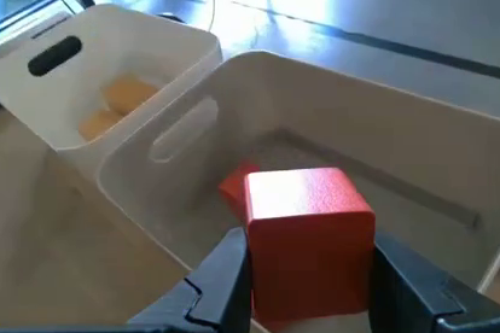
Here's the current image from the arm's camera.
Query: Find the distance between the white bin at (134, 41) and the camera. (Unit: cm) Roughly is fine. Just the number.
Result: 41
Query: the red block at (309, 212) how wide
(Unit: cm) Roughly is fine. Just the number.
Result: 3
